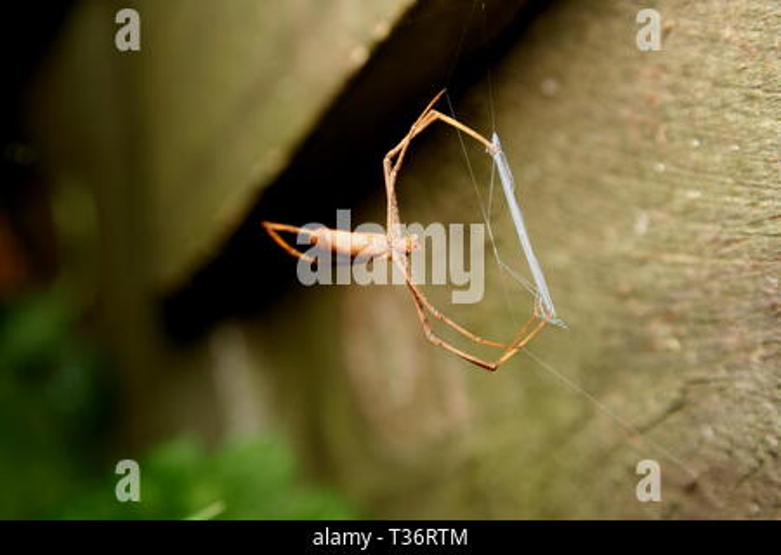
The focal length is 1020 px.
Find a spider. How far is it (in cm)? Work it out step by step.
Pixel: (405, 247)
Opposite edges: (384, 160), (495, 368)
Size in pixels = sqrt((495 - 384)^2 + (368 - 160)^2) = 236 px
Real size ≈ 4.6 cm
Distance from the camera = focal length * real size / size in pixels = 1020 * 4.6 / 236 = 19.9 cm
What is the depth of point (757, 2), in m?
0.16
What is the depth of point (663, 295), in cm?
18.0
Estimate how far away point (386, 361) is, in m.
0.24
